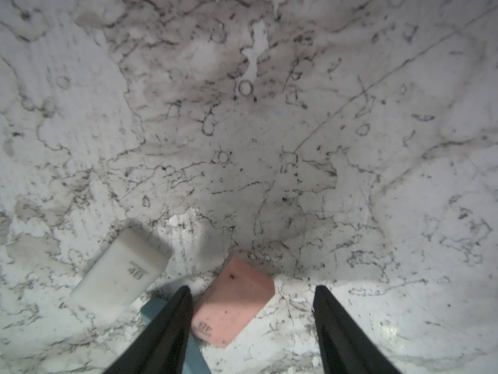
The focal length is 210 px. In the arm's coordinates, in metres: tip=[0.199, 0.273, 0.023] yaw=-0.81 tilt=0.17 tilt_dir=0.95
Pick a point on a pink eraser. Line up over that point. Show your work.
Pink eraser: pixel (235, 304)
Going straight down, the gripper lands at: (256, 291)
Offset right in the picture: about -0.010 m
Offset up in the picture: about -0.008 m
Picture right, in the arm's axes = (cos(yaw), sin(yaw)) = (cos(-0.81), sin(-0.81)) = (0.689, -0.724)
Picture up, in the arm's axes = (-sin(yaw), cos(yaw)) = (0.724, 0.689)
Move = offset right * picture right + offset up * picture up = -0.010 * (0.689, -0.724) + (-0.008) * (0.724, 0.689) = (-0.013, 0.002) m
Goal = tip + move = (0.199, 0.273) + (-0.013, 0.002) = (0.186, 0.275) m
Distance to move = sqrt((-0.013)^2 + 0.002^2) = 0.013 m
Lined up before the move (within 0.02 m)? 0.013 < 0.02, so yes
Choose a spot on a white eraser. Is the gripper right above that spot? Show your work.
White eraser: pixel (122, 269)
Going straight down, the gripper lands at: (256, 291)
Offset right in the picture: about -0.061 m
Offset up in the picture: about 0.011 m
Picture right, in the arm's axes = (cos(yaw), sin(yaw)) = (cos(-0.81), sin(-0.81)) = (0.689, -0.724)
Picture up, in the arm's axes = (-sin(yaw), cos(yaw)) = (0.724, 0.689)
Move = offset right * picture right + offset up * picture up = -0.061 * (0.689, -0.724) + 0.011 * (0.724, 0.689) = (-0.034, 0.052) m
Goal = tip + move = (0.199, 0.273) + (-0.034, 0.052) = (0.165, 0.325) m
Distance to move = sqrt((-0.034)^2 + 0.052^2) = 0.062 m
Lined up (within 0.02 m)? 0.062 >= 0.02, so no
